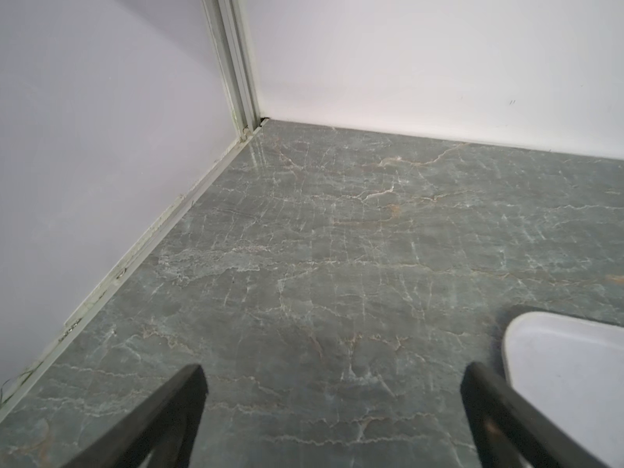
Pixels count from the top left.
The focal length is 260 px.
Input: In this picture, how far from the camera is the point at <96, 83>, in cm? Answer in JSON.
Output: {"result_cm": 25.4}
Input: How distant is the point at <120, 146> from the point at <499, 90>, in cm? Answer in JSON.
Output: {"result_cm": 46.1}
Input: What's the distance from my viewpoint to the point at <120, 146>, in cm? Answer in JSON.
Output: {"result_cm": 28.5}
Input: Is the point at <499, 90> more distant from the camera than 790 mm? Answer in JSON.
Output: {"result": false}
